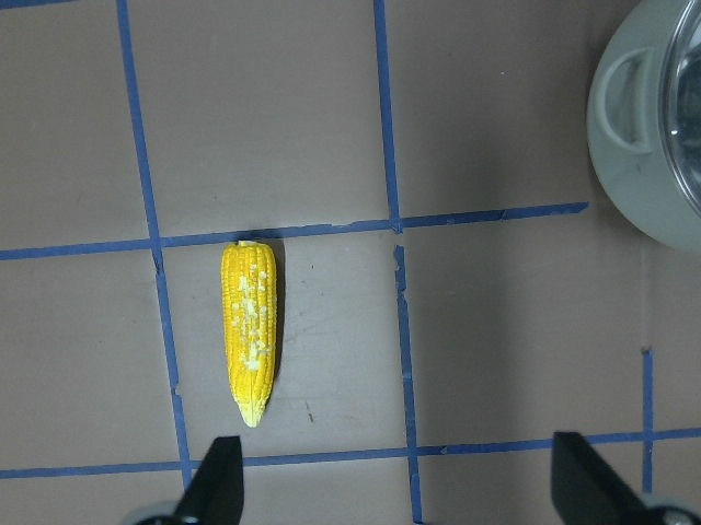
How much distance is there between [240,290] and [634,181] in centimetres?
33.7

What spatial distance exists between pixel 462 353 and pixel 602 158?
221 mm

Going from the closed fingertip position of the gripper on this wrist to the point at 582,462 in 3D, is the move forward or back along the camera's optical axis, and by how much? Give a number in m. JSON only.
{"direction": "back", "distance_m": 0.034}

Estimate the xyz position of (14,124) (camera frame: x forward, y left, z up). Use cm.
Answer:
(48.7, 32.6, 13.6)

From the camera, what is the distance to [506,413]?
51.7 cm

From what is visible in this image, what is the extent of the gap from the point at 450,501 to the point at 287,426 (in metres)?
0.189

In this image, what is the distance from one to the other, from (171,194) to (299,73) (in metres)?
0.169

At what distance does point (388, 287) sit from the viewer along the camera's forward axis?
50.1cm

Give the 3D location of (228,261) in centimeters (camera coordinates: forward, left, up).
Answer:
(46.1, 11.4, 0.2)

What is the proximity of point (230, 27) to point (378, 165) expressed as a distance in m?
0.186

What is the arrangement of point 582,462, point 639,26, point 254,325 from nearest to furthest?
1. point 582,462
2. point 639,26
3. point 254,325

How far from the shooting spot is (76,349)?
1.707 ft

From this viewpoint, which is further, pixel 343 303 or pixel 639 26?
pixel 343 303

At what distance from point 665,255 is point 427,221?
0.231 meters

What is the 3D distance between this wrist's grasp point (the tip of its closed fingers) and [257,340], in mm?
323

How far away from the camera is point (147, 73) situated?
47.7 centimetres

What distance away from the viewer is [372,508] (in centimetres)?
53.7

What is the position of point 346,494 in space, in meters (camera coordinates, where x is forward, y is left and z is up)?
(0.536, 0.007, -0.243)

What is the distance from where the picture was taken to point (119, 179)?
1.616ft

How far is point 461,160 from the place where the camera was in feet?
1.575

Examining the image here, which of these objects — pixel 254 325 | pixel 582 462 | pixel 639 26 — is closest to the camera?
pixel 582 462

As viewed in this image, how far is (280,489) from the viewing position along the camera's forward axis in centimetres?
53.8

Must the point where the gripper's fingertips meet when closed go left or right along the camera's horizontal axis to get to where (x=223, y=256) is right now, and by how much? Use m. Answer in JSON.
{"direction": "left", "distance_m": 0.132}

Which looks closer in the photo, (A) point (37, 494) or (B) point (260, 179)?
(B) point (260, 179)

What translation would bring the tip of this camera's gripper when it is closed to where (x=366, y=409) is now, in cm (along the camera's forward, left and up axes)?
(36.1, -0.1, -9.1)

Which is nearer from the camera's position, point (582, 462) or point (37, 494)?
point (582, 462)

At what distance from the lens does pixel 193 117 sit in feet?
1.581
